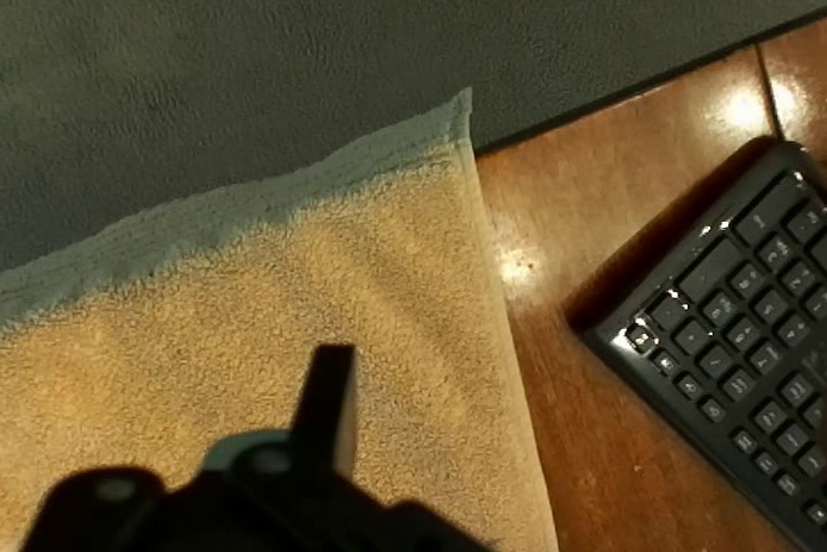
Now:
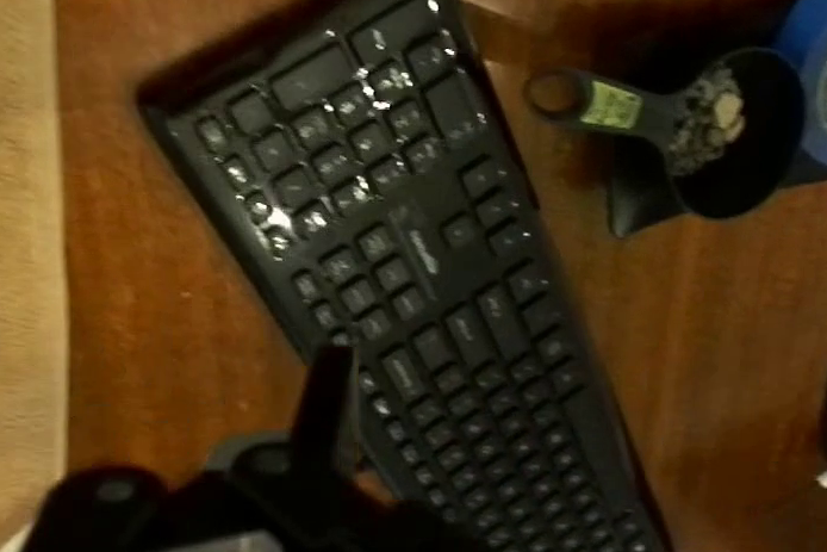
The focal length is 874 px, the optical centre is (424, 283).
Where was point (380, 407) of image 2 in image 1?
out of view
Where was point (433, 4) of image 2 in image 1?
[798, 175]
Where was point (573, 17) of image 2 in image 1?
out of view
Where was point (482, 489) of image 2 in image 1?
out of view
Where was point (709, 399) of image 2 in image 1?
out of view
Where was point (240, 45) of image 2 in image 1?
[640, 258]
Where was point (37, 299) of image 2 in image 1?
[526, 498]
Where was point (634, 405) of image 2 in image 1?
out of view
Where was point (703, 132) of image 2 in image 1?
out of view
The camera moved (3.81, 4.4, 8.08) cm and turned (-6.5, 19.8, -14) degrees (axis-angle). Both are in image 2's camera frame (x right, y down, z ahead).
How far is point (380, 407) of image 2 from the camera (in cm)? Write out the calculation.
Match in image 1: out of view, so can't triangulate
Estimated depth ≈ 44.5 cm
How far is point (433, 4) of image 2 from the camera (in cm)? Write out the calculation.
Match in image 1: (798, 175)
Lens distortion: small
Corrected for the turn = (798, 175) rotated by (6.5, -19.8, 14) degrees = (506, 139)
Parallax in y = 139 − 4 = 135 px
Pixels from centre = 139 − 283 = -144 px
Depth = (focal length × move down − pixels from centre × move ahead) ÷ parallax = (874 × 4.4 − (-144) × 8.08) ÷ 135 = (3845.6 − (-1163.52)) ÷ 135 = 5009.12 ÷ 135 = 37.1 cm
